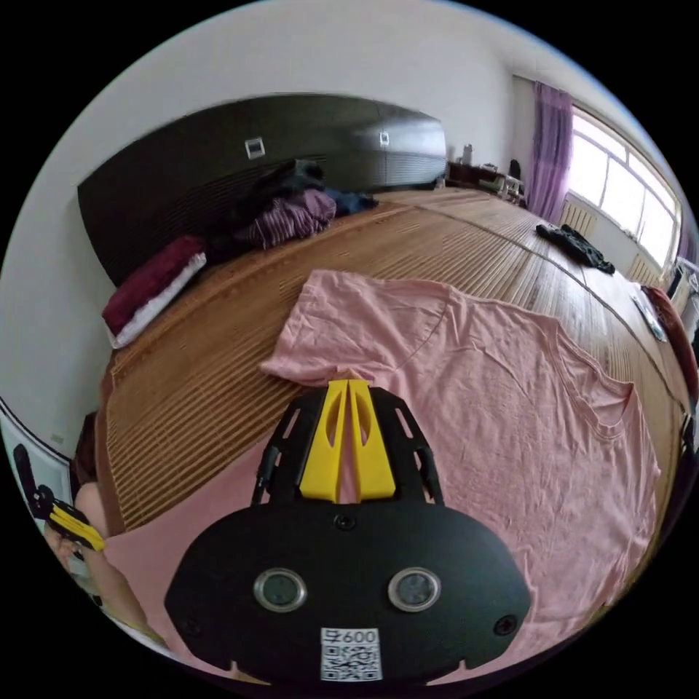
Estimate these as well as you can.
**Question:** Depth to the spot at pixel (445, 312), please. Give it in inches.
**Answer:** 13.2 in

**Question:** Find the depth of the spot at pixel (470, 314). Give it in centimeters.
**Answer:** 32.7 cm

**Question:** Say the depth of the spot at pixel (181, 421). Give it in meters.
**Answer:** 0.260 m

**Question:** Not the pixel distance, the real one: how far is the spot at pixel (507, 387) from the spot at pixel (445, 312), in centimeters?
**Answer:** 16.6 cm

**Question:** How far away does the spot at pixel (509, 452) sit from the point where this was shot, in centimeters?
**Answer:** 18.4 cm

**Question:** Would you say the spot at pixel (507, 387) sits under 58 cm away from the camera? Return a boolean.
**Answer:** True

